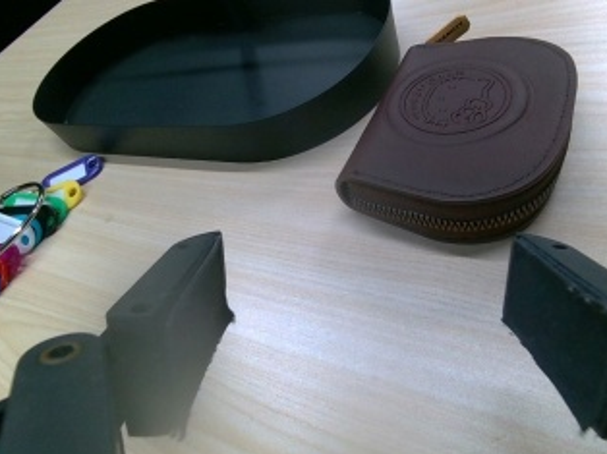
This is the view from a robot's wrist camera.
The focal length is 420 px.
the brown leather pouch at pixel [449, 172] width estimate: 8.3 centimetres.
